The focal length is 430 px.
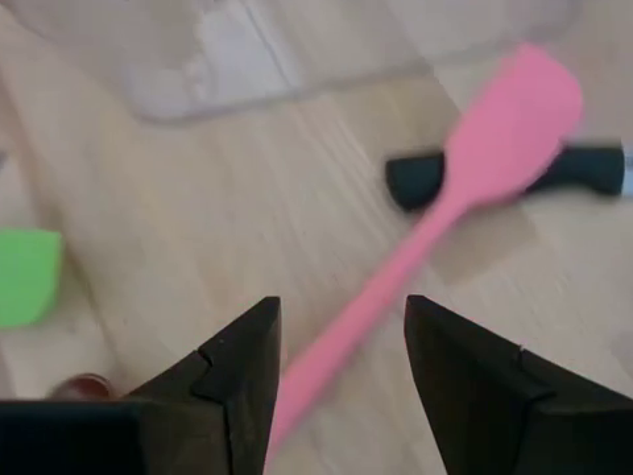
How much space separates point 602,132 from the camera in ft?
0.660

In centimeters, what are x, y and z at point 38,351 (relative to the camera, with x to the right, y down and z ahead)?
(-12.5, 5.1, 18.4)

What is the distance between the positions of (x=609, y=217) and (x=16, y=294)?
256mm

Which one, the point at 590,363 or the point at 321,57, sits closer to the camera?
the point at 590,363

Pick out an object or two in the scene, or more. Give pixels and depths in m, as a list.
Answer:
- black-handled knife (588, 169): 0.189 m
- pink spatula (456, 198): 0.180 m

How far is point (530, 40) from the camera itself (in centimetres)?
21.1

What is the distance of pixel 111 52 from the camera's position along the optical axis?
0.700ft

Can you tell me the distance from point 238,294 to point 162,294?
34 mm

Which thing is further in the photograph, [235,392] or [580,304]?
[580,304]

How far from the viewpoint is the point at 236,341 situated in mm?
77

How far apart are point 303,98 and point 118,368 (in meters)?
0.152

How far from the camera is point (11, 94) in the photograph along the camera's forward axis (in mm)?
209

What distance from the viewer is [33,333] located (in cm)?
18.6

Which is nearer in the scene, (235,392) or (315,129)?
(235,392)

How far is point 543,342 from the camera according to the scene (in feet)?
0.601

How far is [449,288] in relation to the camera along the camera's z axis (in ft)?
0.617

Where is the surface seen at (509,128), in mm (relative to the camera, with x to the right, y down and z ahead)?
(81, -46, 182)

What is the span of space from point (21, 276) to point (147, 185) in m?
0.065
